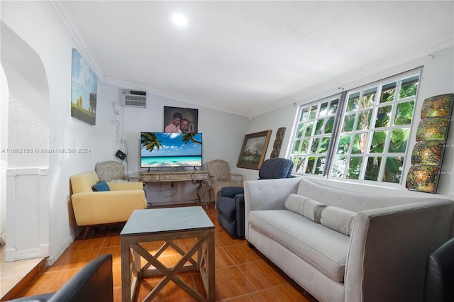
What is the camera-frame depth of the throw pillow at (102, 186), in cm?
284.1
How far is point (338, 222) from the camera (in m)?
1.740
